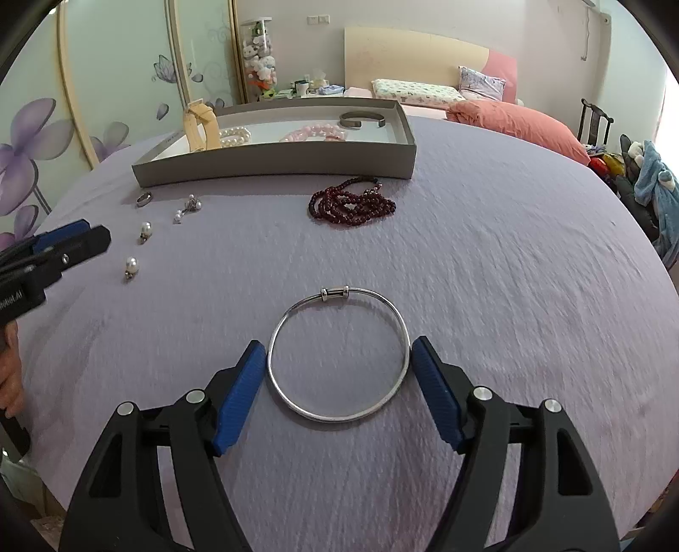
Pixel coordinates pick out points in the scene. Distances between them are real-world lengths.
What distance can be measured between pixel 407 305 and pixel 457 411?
0.250 ft

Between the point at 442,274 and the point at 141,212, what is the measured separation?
0.287 meters

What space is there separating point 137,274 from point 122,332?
0.051 meters

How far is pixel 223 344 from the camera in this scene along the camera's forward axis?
0.412 ft

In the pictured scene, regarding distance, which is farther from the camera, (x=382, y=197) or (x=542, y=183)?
(x=542, y=183)

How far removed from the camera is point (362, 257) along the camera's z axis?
6.39 inches

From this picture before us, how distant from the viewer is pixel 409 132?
23.1 centimetres

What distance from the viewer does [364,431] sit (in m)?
0.099

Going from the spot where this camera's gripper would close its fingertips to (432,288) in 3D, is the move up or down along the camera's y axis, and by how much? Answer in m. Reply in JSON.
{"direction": "up", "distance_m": 0.029}

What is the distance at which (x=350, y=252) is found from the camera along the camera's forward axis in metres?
0.166

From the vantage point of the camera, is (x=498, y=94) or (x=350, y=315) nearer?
(x=350, y=315)

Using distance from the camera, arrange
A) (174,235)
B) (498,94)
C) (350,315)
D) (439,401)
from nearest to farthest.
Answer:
1. (439,401)
2. (350,315)
3. (174,235)
4. (498,94)

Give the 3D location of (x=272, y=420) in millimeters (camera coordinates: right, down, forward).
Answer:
(-30, 64, 102)

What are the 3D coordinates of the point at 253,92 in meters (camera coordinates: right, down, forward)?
(-0.706, -1.494, 1.672)

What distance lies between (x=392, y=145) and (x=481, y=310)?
14.8cm

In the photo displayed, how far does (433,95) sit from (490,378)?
6.054 feet

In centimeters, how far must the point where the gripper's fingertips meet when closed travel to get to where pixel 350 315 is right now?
1.8

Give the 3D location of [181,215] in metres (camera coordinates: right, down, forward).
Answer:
(-0.143, -0.055, 0.201)

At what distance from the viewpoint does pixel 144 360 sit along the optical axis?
0.116 m

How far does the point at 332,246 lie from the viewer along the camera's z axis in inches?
6.69

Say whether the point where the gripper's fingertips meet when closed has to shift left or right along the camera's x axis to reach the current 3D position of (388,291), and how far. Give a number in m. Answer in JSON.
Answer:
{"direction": "right", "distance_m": 0.027}

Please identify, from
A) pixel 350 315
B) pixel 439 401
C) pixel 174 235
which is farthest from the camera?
pixel 174 235

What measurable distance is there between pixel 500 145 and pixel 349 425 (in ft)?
1.389

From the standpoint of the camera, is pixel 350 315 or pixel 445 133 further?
pixel 445 133

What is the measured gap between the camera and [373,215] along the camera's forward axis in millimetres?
185

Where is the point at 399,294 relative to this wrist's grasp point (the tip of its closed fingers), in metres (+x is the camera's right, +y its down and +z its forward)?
(0.033, -0.026, 0.015)

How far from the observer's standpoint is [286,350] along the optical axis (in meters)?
0.124
